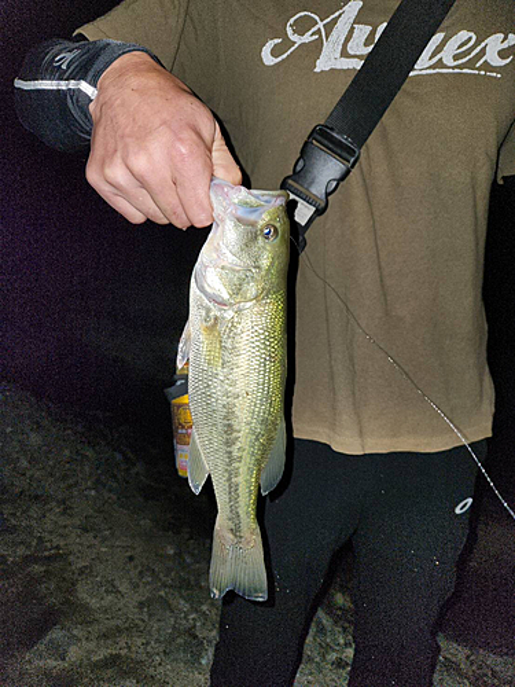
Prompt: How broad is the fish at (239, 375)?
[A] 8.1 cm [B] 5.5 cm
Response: [A]

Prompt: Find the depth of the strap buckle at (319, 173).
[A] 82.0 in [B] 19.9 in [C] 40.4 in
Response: [B]

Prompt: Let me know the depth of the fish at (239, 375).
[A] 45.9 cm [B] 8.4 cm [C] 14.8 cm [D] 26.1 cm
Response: [A]

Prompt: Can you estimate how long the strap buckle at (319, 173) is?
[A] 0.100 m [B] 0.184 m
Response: [A]

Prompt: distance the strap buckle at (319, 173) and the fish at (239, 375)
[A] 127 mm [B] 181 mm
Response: [B]

